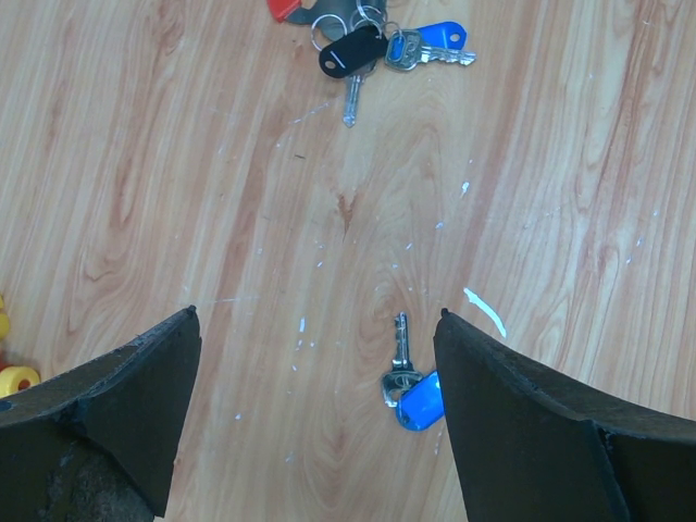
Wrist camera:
Check which of the surface at [87, 89] and the loose blue key at [411, 385] is farther from the camera.

The surface at [87, 89]

How do the surface at [98, 477] and the black-headed key at [351, 51] compare, which is closer to the camera?

The surface at [98, 477]

please estimate depth for the blue-headed key at [433, 41]

29cm

Find the depth of the surface at [219, 497].

28cm

What's the camera's distance to the surface at [129, 238]?

32cm

Please determine how far apart the loose blue key at [411, 385] and the black-headed key at [351, 51] are.

20cm

what is distance of the surface at [644, 41] to the camera

27cm

What's the distance between the blue-headed key at [433, 41] and the surface at [275, 334]?

20cm

